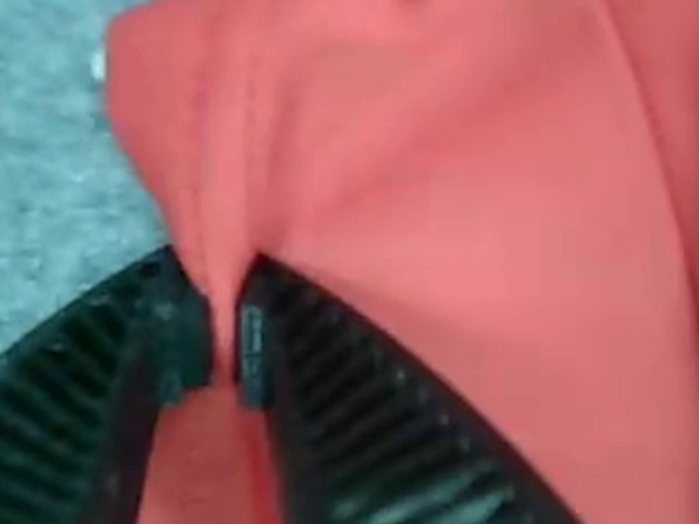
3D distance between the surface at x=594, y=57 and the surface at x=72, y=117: 5.5 cm
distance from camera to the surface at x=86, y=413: 10.1 cm
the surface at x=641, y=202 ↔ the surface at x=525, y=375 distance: 2.5 cm
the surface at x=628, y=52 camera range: 10.2 cm
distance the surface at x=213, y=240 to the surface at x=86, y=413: 2.3 cm
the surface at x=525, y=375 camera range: 12.2 cm
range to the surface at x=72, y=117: 10.7 cm
